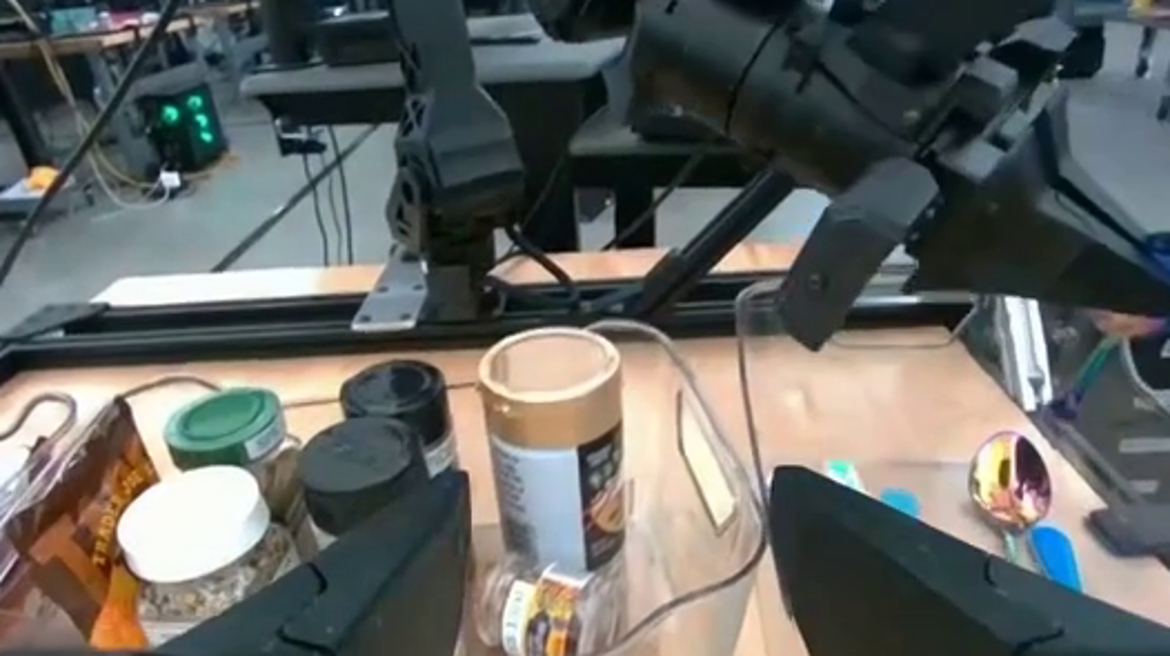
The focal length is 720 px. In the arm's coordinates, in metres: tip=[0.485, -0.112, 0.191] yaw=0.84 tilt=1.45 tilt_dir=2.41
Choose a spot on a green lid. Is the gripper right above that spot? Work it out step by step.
Green lid: pixel (225, 430)
Going straight down, the gripper lands: below the picture
Gap right in the picture ≈ -0.139 m
Gap up in the picture ≈ 0.146 m
Picture right, in the arm's axes = (cos(yaw), sin(yaw)) = (cos(0.84), sin(0.84)) = (0.667, 0.745)
Picture up, in the arm's axes = (-sin(yaw), cos(yaw)) = (-0.745, 0.667)
Move = gap right · picture right + gap up · picture up = -0.139 · (0.667, 0.745) + 0.146 · (-0.745, 0.667) = (-0.201, -0.006) m
Target = tip + move = (0.485, -0.112) + (-0.201, -0.006) = (0.284, -0.118) m
Length of the move = √((-0.201)² + (-0.006)²) = 0.201 m
Lined up (within 0.02 m)? 0.201 ≥ 0.02, so no
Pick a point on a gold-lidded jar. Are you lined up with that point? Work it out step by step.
Gold-lidded jar: pixel (552, 474)
Going straight down, the gripper lands: below the picture
Gap right in the picture ≈ -0.014 m
Gap up in the picture ≈ 0.147 m
Picture right, in the arm's axes = (cos(yaw), sin(yaw)) = (cos(0.84), sin(0.84)) = (0.667, 0.745)
Picture up, in the arm's axes = (-sin(yaw), cos(yaw)) = (-0.745, 0.667)
Move = gap right · picture right + gap up · picture up = -0.014 · (0.667, 0.745) + 0.147 · (-0.745, 0.667) = (-0.119, 0.088) m
Target = tip + move = (0.485, -0.112) + (-0.119, 0.088) = (0.366, -0.024) m
Length of the move = √((-0.119)² + 0.088²) = 0.148 m
Lined up (within 0.02 m)? 0.148 ≥ 0.02, so no
